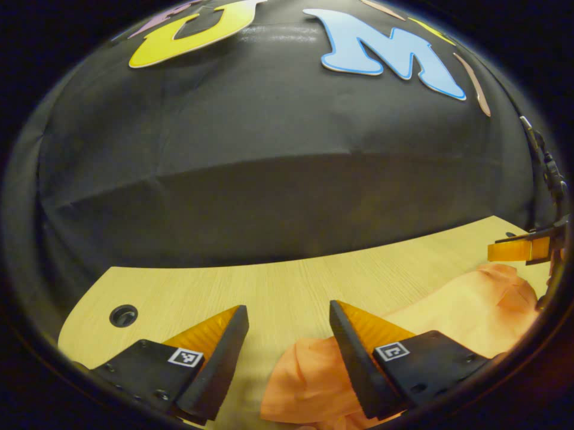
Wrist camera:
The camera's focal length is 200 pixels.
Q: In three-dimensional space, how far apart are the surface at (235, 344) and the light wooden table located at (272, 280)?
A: 19 cm
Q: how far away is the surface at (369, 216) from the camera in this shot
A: 33 cm
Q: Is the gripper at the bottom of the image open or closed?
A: It is open.
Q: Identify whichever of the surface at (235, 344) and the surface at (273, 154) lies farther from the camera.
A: the surface at (273, 154)
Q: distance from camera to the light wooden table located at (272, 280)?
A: 28 cm
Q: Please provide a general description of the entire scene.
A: A wide-angle view shows a light wooden tabletop with a piece of orange fabric lying on its right side. Behind the table hangs a black covering decorated with colourful cut-out shapes, including letters. Black and orange gripper fingers extend into the view from the bottom, and part of another device is visible at the right edge.
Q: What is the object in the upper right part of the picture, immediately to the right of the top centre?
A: It is a light blue cut-out of the letter M.
